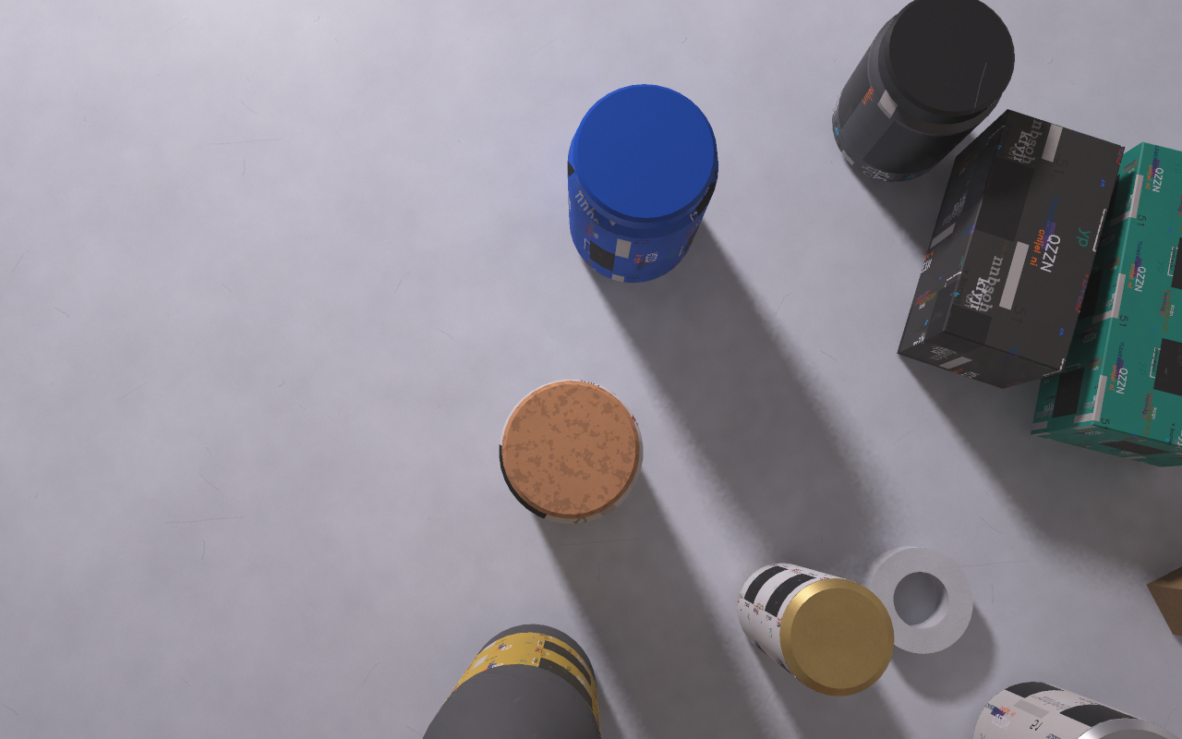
Estimate, in the real 3D scene, the distance from the jar at 922,87 to the can at 817,627. Measure in millimeters. 282 millimetres
Estimate, in the real 3D scene, the distance from the box at 1012,252 to the spot at pixel 1048,220. Measure in millimeters. 27 millimetres
Estimate, in the real 3D scene, the distance from the spot at pixel 703,183 to the spot at pixel 1131,139. Measure in millimeters. 323 millimetres
Estimate, in the real 3D scene, the distance from the spot at pixel 560,374 to the spot at pixel 582,726. Measure in millimeters. 254 millimetres
